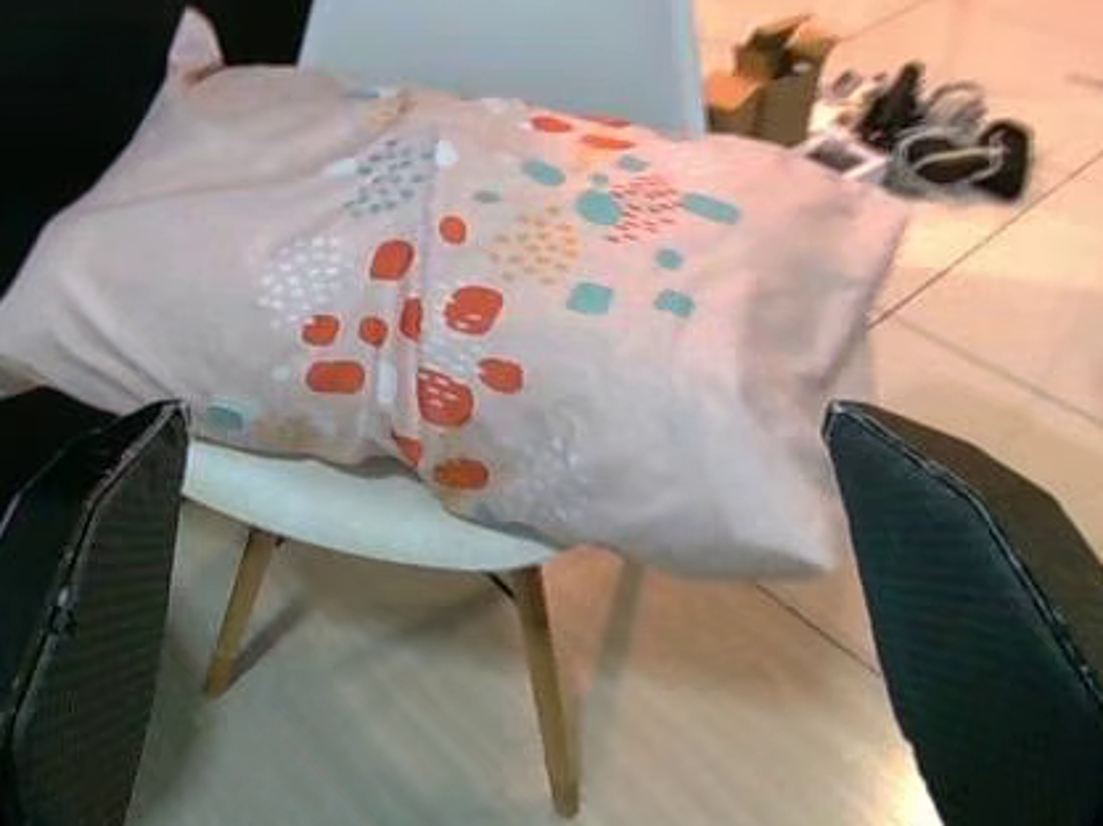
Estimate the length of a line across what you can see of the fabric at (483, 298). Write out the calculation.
Actual size ≈ 49.9 cm
Edges: (81, 200), (832, 384)
Size in the image = √((832 - 81)² + (384 - 200)²) = 773 px
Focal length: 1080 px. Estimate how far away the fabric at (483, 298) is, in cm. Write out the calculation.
Distance from the camera = focal length × actual size / size in the image = 1080 × 49.9 / 773 = 69.7 cm
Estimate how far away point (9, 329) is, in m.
0.73
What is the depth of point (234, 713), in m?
1.02
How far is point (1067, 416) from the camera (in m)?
1.30
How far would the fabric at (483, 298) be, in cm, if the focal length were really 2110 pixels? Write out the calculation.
Distance from the camera = focal length × actual size / size in the image = 2110 × 49.9 / 773 = 136.2 cm
